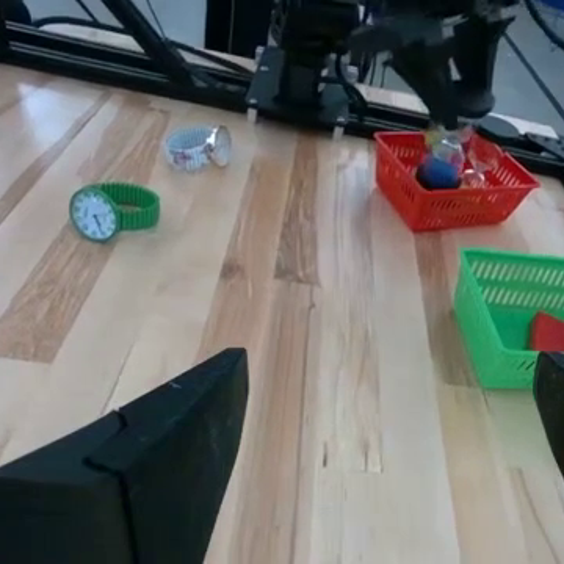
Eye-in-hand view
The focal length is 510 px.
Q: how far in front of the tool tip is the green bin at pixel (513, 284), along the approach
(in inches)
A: About 12.8 in.
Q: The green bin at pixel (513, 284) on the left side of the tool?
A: No.
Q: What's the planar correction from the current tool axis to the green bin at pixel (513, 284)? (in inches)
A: Right: 5.3 in, down: 4.0 in.
